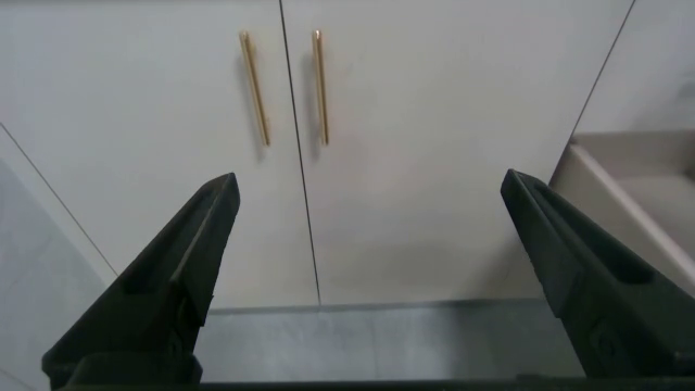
[INFO] depth margin the double cabinet doors at pixel (358, 217) over the spot at (311, 156) (centimeters): 9
[INFO] depth margin the spot at (407, 307) over the spot at (37, 138) (centimeters): 39
[INFO] depth margin the spot at (73, 314) over the spot at (27, 148) (centimeters): 13
[INFO] the spot at (455, 282) depth (from camera) (centimeters): 72
[INFO] range to the spot at (294, 336) (centimeters): 81
